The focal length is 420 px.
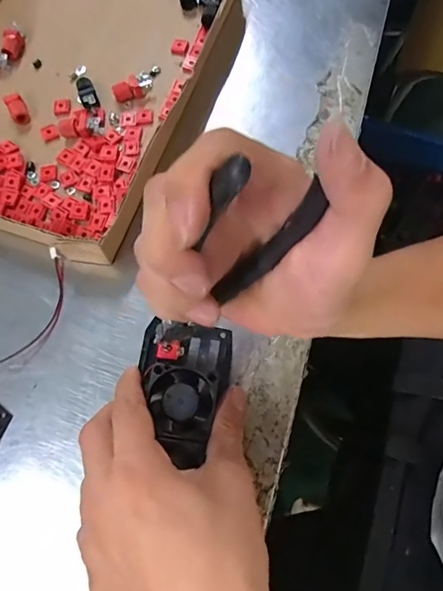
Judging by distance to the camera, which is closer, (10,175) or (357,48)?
(10,175)

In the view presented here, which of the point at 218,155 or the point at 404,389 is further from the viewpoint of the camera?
the point at 404,389

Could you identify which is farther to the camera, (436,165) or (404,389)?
(436,165)

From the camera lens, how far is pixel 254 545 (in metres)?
0.19

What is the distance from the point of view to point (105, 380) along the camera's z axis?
290 millimetres

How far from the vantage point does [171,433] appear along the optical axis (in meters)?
0.24

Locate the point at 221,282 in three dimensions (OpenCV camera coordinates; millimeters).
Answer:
(0, -7, 210)

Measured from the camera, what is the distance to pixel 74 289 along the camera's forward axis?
1.016 ft

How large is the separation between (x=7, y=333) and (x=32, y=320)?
0.02 metres

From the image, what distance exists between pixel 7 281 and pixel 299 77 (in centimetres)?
29.5

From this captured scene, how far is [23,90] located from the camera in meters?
0.37

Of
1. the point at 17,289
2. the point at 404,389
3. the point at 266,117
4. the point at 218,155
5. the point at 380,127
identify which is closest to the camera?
the point at 218,155

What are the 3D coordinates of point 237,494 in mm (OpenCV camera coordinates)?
(7, 93, 197)

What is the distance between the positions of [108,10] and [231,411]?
0.38 meters

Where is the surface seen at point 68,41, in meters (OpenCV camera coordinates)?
(-0.138, -0.230, 0.383)

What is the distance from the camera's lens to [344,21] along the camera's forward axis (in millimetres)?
382

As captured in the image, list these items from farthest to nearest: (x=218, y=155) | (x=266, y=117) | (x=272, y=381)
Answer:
(x=266, y=117), (x=272, y=381), (x=218, y=155)

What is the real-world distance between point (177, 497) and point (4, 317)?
0.20 m

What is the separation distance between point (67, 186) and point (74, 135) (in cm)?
4.6

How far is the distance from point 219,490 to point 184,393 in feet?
0.20

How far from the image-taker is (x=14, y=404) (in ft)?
0.94

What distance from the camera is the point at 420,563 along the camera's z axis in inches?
17.20

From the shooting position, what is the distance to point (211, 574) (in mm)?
175
